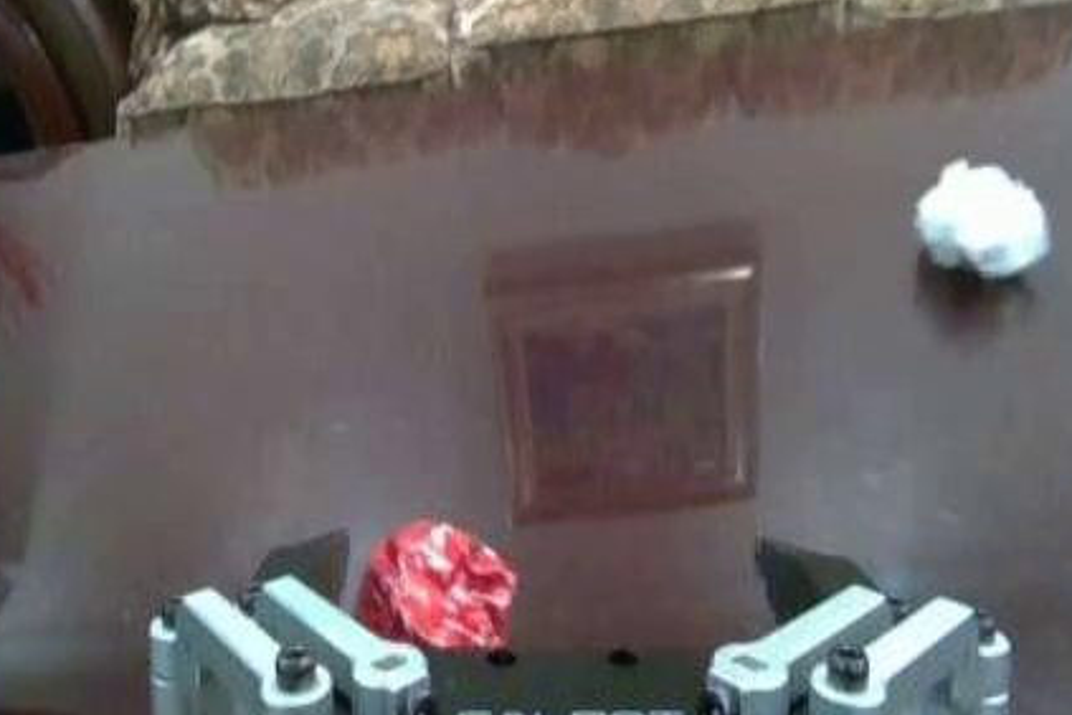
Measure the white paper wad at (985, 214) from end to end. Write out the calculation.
Actual size ≈ 5.9 cm
Endpoints: (972, 271), (997, 165)
Apparent size = √((997 - 972)² + (271 - 165)²) = 109 px
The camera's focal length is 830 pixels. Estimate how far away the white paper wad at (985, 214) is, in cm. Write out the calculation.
Depth = focal length · actual size / apparent size = 830 · 5.9 / 109 = 44.9 cm
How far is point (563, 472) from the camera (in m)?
0.394
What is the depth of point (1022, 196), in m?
0.469
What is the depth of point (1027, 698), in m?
0.283
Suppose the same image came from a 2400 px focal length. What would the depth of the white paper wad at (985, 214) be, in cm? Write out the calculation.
Depth = focal length · actual size / apparent size = 2400 · 5.9 / 109 = 129.9 cm
